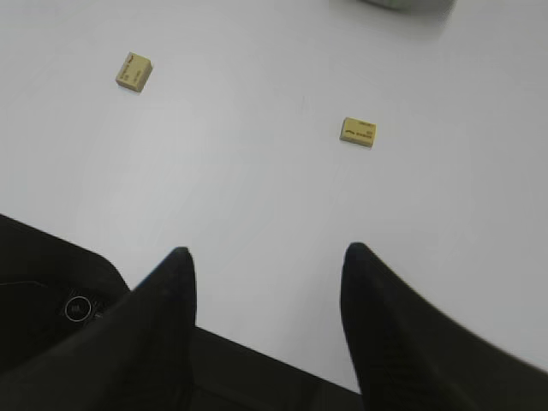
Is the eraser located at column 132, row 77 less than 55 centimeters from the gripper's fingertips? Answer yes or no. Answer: Yes.
